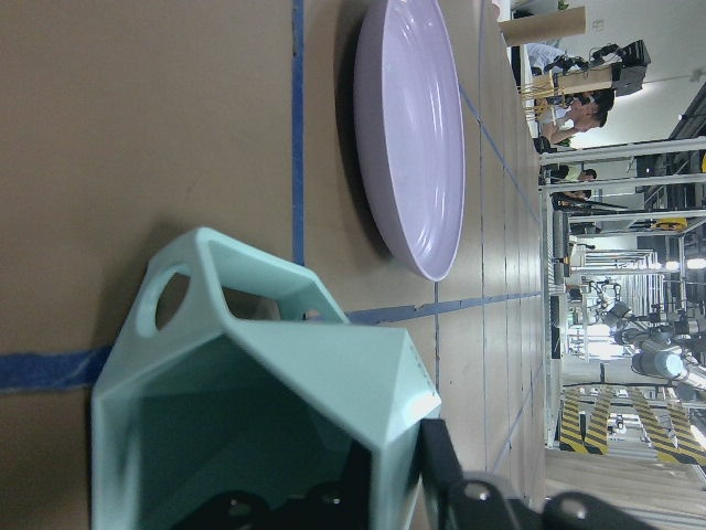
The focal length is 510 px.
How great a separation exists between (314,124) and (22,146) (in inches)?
5.86

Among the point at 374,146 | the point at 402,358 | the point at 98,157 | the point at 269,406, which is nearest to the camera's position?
the point at 98,157

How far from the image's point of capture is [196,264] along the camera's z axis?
13.6 centimetres

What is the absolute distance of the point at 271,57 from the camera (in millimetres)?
215

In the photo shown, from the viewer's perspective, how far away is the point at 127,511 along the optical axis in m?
0.137

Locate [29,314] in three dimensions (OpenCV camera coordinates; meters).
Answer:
(-0.075, 0.011, 0.117)

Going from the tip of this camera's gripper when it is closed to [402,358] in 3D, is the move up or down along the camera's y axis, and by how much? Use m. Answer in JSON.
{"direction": "up", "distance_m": 0.028}

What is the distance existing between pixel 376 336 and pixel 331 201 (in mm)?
113

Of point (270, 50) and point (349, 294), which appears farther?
point (349, 294)

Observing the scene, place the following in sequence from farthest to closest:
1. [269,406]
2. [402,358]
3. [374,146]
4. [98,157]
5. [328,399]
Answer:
[374,146] > [269,406] > [402,358] > [98,157] > [328,399]

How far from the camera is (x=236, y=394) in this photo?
182 millimetres

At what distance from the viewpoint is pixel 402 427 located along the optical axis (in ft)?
0.422

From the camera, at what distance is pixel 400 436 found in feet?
0.410

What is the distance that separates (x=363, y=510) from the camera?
0.107 metres

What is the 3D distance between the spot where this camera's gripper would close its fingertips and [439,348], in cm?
30.4

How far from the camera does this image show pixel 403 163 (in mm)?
357

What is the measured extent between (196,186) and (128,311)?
0.049 metres

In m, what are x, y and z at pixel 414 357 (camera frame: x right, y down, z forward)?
(0.021, 0.032, 0.184)

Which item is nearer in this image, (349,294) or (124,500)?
(124,500)

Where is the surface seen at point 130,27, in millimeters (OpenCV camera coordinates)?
(-64, -69, 146)

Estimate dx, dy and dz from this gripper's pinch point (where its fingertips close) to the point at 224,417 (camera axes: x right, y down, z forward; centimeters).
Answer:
(-5.8, -0.5, 1.6)

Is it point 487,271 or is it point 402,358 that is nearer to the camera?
point 402,358

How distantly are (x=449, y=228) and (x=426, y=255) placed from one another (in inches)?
2.06

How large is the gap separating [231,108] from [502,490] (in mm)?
153

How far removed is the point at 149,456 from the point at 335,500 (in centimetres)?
6.4

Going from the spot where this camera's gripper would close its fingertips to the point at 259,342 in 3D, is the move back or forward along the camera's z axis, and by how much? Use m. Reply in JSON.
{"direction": "back", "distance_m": 0.044}

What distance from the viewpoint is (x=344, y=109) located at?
0.281 metres
